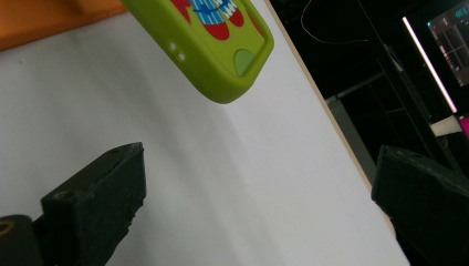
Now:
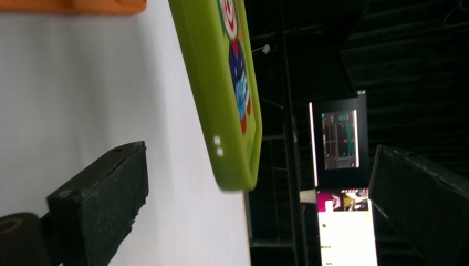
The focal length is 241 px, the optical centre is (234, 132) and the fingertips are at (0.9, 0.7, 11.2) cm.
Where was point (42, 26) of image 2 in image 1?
[73, 38]
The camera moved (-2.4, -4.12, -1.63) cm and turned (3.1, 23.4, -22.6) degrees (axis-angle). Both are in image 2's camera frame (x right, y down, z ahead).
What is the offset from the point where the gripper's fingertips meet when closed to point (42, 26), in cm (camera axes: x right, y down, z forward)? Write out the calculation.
Match in image 1: (73, 38)
Lens distortion: small
Corrected for the turn = (73, 38) rotated by (-3.1, -23.4, 22.6) degrees = (-41, -84)
Disparity in y = -84 - 26 = -110 px
Pixels from centre = -84 - 132 = -216 px
Depth = (focal length * move down - pixels from centre * move ahead) / disparity = (241 * (-4.12) - (-216) * (-1.63)) / (-110) = (-992.92 - 352.08) / (-110) = -1345 / (-110) = 12.2 cm
Right of the camera: about -9.8 cm
Down from the camera: about -5.5 cm
From the fingertips = (right, down, depth) - fingertips = (-9.8, -5.5, 12.2) - (0.9, 0.7, 11.2) = (-10.7, -6.2, 1.0) cm
Between the fingers? no
